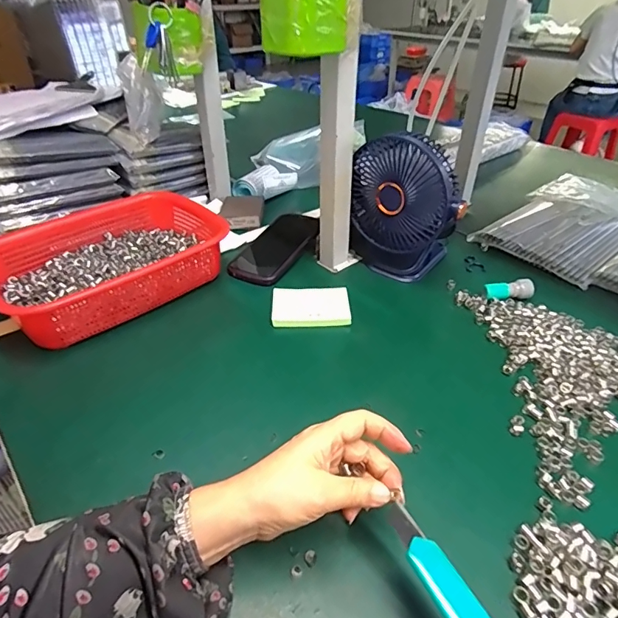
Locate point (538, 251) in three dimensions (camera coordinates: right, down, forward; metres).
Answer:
(0.344, -0.086, 0.669)

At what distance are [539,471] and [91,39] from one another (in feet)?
6.353

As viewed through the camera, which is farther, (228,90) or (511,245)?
(228,90)

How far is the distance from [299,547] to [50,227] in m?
0.541

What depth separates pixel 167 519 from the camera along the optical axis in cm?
28.1

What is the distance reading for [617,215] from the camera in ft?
2.455

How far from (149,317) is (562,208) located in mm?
705

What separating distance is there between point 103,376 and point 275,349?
0.191 meters

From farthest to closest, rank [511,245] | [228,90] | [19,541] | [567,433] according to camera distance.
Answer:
[228,90] → [511,245] → [567,433] → [19,541]

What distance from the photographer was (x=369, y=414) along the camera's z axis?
0.323m

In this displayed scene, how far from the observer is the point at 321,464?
0.997 ft

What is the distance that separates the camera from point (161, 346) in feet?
1.707

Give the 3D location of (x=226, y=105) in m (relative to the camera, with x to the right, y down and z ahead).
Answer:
(-0.311, -0.772, 1.690)

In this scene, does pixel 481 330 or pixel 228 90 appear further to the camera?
pixel 228 90

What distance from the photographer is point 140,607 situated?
28.1 cm

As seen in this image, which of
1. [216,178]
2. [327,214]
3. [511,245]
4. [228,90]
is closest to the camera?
[327,214]

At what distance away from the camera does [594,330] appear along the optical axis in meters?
0.536

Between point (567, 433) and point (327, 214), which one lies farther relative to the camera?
point (327, 214)

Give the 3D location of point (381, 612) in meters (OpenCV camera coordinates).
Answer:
(0.048, 0.202, 0.297)

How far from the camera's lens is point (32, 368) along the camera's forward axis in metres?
0.502

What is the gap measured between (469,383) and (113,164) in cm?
64.7

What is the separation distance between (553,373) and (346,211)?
318 millimetres

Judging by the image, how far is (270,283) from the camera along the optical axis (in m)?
0.620
